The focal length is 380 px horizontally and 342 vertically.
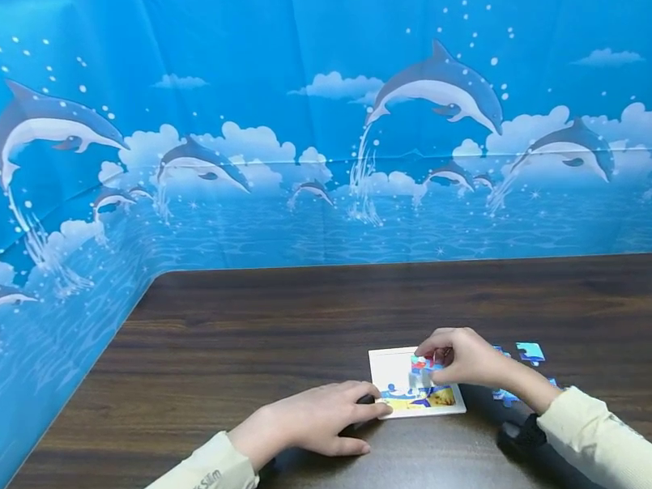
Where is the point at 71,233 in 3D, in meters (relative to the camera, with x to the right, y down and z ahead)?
(-0.383, -0.020, 0.586)

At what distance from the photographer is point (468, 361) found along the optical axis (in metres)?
0.438

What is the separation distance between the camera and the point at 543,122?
53.8 cm

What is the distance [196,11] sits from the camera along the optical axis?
1.615 feet

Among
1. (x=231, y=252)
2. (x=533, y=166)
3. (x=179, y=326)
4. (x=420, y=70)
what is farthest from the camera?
(x=231, y=252)

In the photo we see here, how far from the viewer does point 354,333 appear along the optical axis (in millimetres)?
595

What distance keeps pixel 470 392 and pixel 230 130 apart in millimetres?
538

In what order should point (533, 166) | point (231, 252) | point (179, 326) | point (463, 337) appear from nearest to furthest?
1. point (463, 337)
2. point (533, 166)
3. point (179, 326)
4. point (231, 252)

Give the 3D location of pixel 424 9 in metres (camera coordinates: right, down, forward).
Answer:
(0.126, -0.334, 0.467)

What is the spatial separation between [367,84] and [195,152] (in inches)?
11.83

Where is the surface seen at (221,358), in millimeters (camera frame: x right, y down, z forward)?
(-158, 192, 596)

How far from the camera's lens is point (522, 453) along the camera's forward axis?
0.411m

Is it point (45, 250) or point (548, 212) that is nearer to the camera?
point (45, 250)

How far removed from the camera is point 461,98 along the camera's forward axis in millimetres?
529

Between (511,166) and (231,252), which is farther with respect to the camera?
(231,252)

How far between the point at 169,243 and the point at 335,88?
465 mm

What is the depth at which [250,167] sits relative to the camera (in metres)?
0.635

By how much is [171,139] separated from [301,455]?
20.96 inches

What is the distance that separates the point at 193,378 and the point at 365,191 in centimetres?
41.5

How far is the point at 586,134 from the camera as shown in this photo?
0.546 m

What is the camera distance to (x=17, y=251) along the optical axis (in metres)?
0.500

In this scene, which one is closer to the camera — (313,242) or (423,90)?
(423,90)

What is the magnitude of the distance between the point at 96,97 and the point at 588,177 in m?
0.768
